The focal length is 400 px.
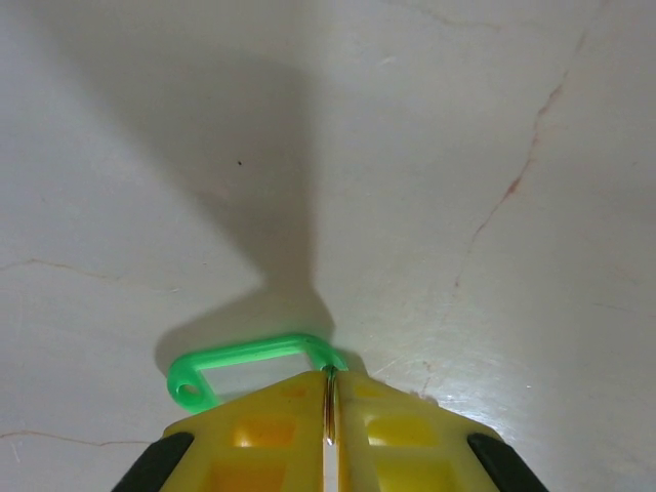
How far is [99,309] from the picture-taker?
0.10 m

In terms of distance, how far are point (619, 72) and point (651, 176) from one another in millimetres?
21

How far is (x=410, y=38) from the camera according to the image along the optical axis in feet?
0.21

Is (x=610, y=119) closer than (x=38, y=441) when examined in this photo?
Yes

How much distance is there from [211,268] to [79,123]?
0.122 feet

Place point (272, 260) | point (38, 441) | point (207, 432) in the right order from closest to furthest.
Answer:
point (207, 432)
point (272, 260)
point (38, 441)

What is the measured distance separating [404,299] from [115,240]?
0.06 m

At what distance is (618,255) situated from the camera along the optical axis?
0.08 m

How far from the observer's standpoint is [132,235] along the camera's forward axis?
3.34 inches

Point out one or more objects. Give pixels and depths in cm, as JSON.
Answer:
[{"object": "pale tabletop", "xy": [461, 154], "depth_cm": 7.2}, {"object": "bright green plastic tag", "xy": [247, 352], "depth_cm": 9.9}]

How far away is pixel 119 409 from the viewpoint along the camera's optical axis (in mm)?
114

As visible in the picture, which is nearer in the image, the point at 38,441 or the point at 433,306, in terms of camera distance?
the point at 433,306

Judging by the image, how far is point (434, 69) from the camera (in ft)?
0.22

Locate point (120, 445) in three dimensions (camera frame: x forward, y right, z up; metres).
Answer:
(0.123, -0.064, -0.062)

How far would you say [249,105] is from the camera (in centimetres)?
7.0

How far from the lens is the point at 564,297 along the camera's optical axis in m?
0.09

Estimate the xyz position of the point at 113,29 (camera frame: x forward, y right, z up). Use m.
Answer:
(0.065, -0.035, 0.035)

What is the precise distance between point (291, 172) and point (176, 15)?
1.23 inches
